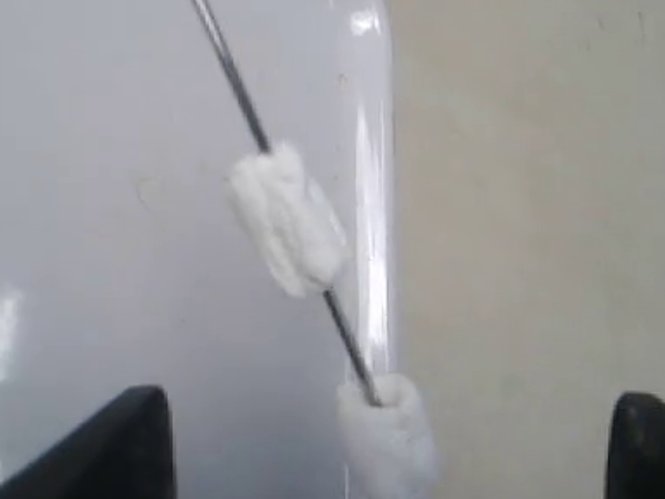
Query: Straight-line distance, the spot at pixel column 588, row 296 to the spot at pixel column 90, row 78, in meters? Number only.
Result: 0.282
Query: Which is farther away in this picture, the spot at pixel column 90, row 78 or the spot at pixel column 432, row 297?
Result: spot at pixel column 432, row 297
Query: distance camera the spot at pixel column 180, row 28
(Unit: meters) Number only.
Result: 0.258
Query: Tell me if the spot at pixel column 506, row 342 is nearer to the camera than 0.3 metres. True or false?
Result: False.
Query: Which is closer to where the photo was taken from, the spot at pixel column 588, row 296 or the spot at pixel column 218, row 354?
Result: spot at pixel column 218, row 354
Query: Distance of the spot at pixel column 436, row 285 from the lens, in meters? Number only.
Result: 0.337
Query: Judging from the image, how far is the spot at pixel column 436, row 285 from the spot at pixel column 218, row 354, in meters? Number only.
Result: 0.113
